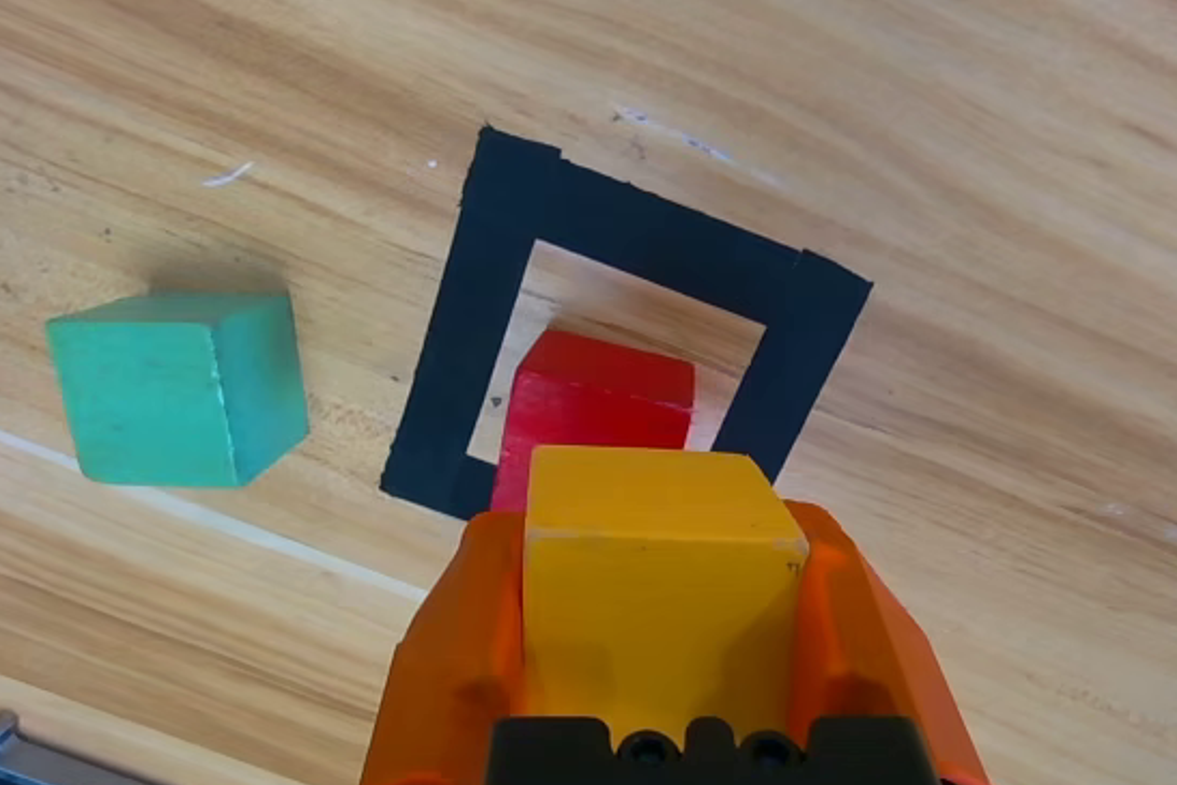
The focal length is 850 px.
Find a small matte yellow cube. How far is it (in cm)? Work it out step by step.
Position in the image: (663, 555)
Endpoints: (523, 592), (796, 602)
Size in the image = sqrt((796 - 523)^2 + (602 - 592)^2) = 273 px
Physical size ≈ 4.0 cm
Distance = focal length * physical size / size in the image = 850 * 4.0 / 273 = 12.5 cm
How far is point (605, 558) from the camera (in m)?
0.120
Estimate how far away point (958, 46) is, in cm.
18.6
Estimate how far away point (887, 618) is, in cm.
11.2
